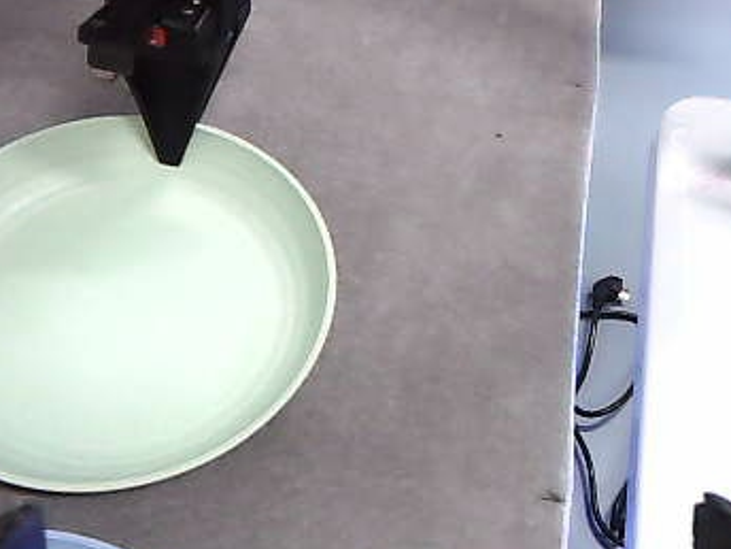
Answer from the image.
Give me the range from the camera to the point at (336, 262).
Somewhere near 47.2 cm.

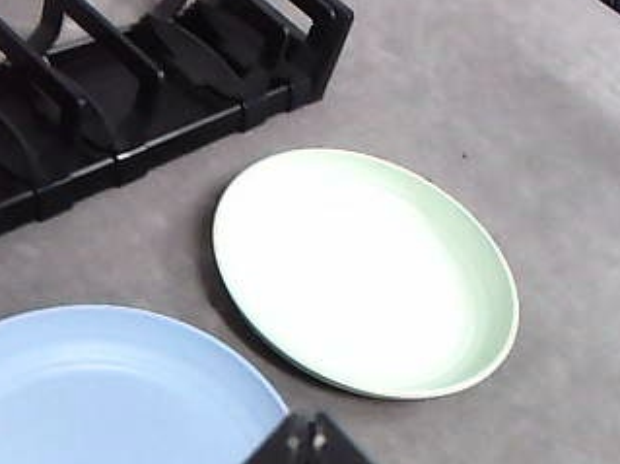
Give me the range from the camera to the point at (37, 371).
Somewhere near 43.7 cm.

